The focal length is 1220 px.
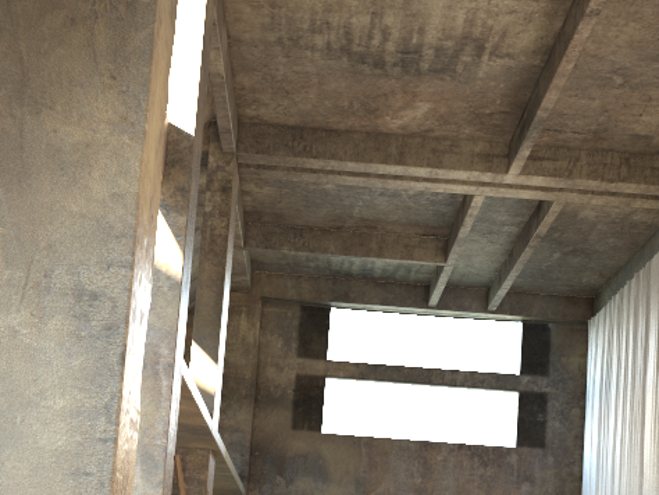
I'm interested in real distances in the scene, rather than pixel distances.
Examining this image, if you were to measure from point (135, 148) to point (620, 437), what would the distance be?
20773 mm

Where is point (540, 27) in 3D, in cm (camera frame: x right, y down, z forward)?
(282, -289, 1711)

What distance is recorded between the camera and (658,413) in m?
22.3

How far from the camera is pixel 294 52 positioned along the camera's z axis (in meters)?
18.4

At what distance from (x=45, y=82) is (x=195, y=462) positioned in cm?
1415

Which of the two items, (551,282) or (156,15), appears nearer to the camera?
(156,15)

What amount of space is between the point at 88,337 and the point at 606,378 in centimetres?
2249

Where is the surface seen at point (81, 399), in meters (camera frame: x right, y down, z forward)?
(-1.10, 0.67, 5.39)

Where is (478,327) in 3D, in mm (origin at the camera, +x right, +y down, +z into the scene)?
(7118, 3808, 58414)

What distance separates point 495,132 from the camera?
67.6 feet

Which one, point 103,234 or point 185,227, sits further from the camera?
point 185,227

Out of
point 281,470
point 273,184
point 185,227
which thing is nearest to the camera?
point 185,227

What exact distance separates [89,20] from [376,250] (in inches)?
799

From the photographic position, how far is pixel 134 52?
5866mm

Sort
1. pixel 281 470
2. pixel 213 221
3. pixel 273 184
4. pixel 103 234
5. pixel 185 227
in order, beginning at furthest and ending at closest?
pixel 281 470 → pixel 273 184 → pixel 213 221 → pixel 185 227 → pixel 103 234

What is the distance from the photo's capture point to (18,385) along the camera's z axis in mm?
5406

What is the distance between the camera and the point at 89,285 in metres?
5.54

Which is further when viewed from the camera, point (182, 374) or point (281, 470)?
point (281, 470)

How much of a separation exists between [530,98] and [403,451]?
12.1 m

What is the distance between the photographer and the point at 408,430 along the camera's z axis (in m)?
57.2

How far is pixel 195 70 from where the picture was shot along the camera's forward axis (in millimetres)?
13295

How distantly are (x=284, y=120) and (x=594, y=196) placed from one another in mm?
5505

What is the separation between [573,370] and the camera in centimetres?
2956
